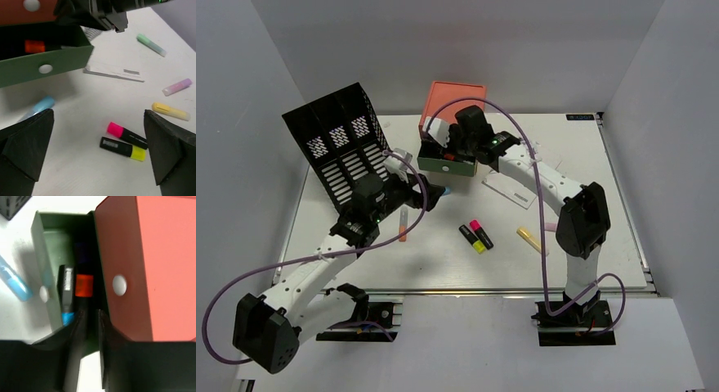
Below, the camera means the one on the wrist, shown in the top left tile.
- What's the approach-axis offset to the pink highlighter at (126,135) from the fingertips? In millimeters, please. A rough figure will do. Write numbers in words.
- ninety-one millimetres
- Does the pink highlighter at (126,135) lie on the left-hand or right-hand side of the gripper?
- right
